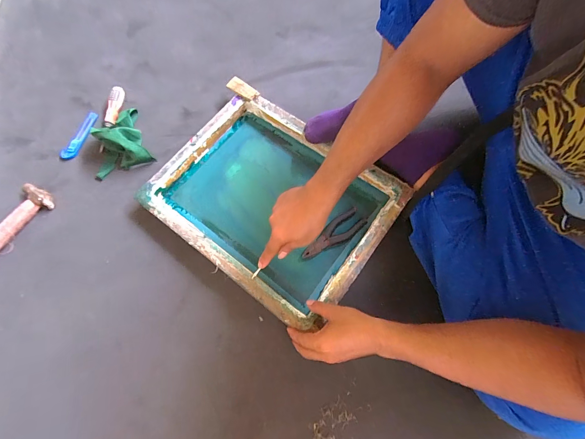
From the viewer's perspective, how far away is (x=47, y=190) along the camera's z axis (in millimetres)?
640

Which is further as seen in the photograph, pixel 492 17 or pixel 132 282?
pixel 132 282

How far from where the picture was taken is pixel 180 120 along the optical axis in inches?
27.44

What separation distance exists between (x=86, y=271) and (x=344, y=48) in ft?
2.674

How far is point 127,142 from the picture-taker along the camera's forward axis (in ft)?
2.027

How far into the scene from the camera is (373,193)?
23.31 inches

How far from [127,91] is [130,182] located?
10.07 inches

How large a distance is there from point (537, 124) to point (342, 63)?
0.533 metres

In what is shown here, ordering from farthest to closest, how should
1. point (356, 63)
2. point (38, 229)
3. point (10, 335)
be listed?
point (356, 63) > point (38, 229) > point (10, 335)

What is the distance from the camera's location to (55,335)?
550 mm

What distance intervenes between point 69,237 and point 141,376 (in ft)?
1.122

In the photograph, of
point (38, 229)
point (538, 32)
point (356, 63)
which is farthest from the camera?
point (356, 63)

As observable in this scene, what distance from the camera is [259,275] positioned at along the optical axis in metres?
0.546

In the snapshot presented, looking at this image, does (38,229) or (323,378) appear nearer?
(323,378)

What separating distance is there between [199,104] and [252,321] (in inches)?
21.09

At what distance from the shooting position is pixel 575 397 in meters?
0.293

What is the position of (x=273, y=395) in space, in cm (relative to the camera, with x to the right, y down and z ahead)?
(-3.4, 30.6, 49.5)

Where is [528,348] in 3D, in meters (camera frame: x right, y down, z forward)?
(0.272, 0.149, 0.330)

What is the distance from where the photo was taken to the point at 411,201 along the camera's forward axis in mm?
560

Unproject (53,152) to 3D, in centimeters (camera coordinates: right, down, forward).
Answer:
(-57.6, -16.0, 67.6)

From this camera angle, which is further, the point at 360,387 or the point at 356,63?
the point at 356,63

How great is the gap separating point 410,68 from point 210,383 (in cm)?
59.0

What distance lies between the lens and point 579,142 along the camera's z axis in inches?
10.02
